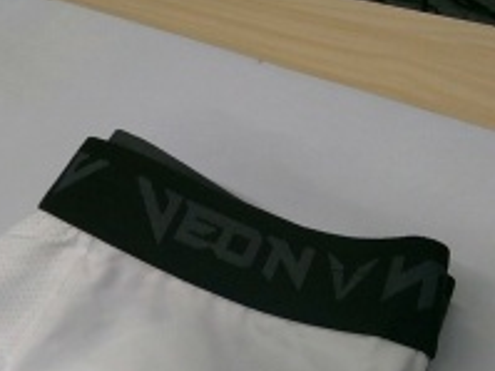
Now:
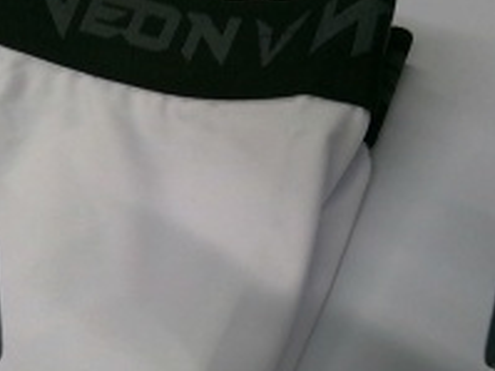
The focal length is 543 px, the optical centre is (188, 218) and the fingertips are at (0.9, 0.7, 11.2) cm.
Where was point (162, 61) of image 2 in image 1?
[245, 277]
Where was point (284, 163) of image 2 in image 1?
out of view
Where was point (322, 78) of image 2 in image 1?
[392, 324]
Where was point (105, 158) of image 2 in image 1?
[187, 354]
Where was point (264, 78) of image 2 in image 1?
[338, 311]
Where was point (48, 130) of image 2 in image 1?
[135, 321]
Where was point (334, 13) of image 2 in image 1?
[401, 269]
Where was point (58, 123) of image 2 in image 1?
[146, 316]
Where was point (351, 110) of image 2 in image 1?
[415, 354]
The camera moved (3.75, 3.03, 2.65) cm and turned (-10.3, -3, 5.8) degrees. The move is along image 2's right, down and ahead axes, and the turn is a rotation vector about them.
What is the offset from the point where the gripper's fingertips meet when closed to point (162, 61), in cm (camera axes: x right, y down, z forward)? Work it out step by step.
Match in image 1: (245, 277)
Lens distortion: small
With the camera's turn undone = (245, 277) rotated by (10.3, 3, -5.8) degrees = (275, 172)
Disparity in x = 275 - 162 = 113 px
Pixels from centre = 275 - 188 = 87 px
Depth = (focal length · move right - pixels from centre · move ahead) / disparity = (543 · 3.75 - 87 · 2.65) / 113 = (2036.25 - 230.55) / 113 = 1805.7 / 113 = 16.0 cm
Right of the camera = (x - centre x) · depth / focal length = (162 - 188) · 16.0 / 543 = -0.8 cm
Down from the camera = (y - centre y) · depth / focal length = (61 - 218) · 16.0 / 543 = -4.6 cm
From the fingertips = (right, down, depth) - fingertips = (-0.8, -4.6, 16.0) - (0.9, 0.7, 11.2) = (-1.7, -5.3, 4.8) cm
Between the fingers? no
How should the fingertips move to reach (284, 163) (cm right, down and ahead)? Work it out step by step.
Match in image 1: out of view, so can't triangulate
Depth by eye ≈ 13.4 cm
Right of the camera = (x - centre x) · depth / focal length = (284 - 188) · 13.4 / 543 = 2.4 cm
Down from the camera = (y - centre y) · depth / focal length = (163 - 218) · 13.4 / 543 = -1.4 cm
From the fingertips = (right, down, depth) - fingertips = (2.4, -1.4, 13.4) - (0.9, 0.7, 11.2) = (1.5, -2.1, 2.2) cm
Between the fingers? no
